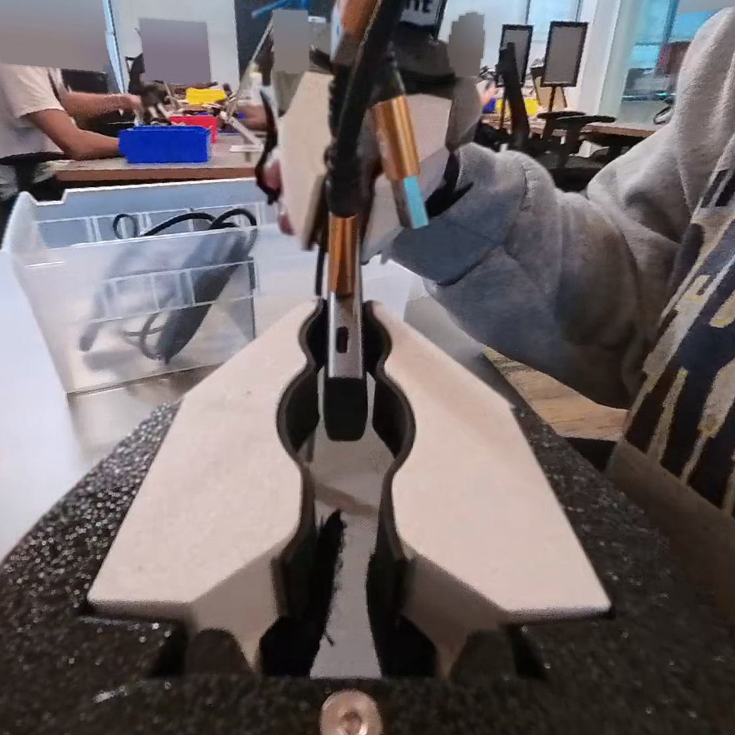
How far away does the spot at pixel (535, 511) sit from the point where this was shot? Around 7.7 centimetres.
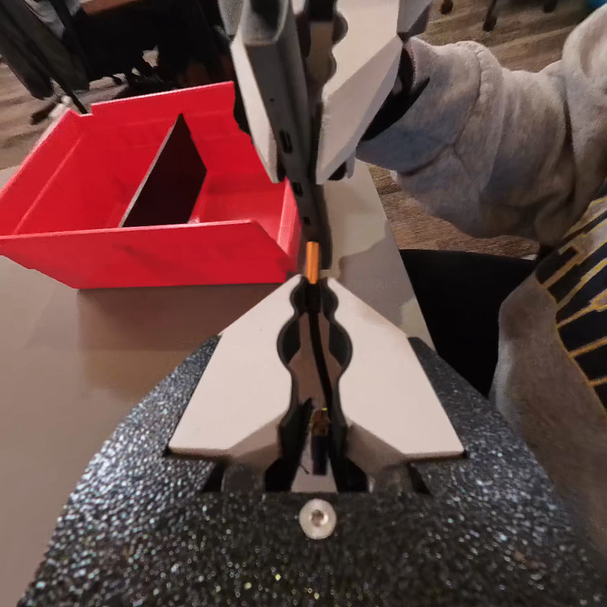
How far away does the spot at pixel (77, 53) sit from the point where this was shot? Around 152.4 centimetres.
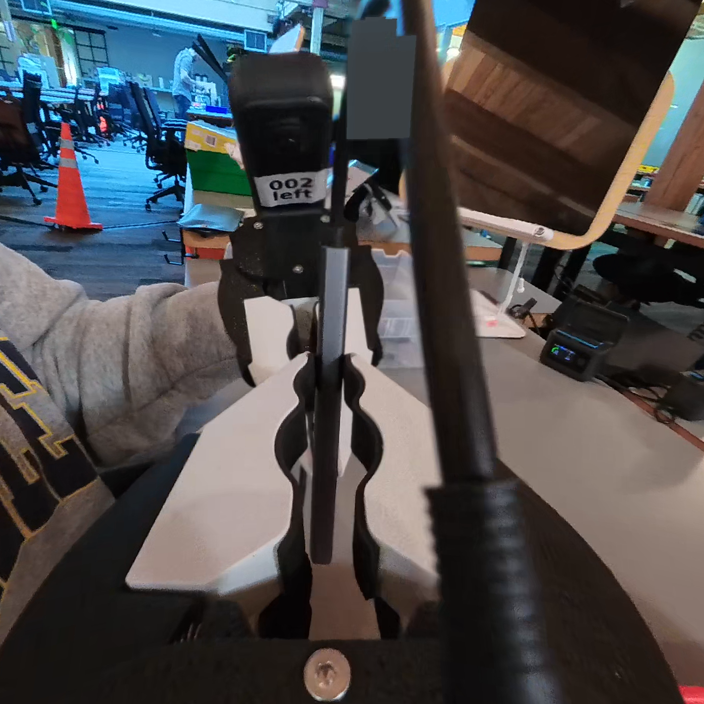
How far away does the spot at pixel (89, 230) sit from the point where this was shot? Around 326.0 centimetres.
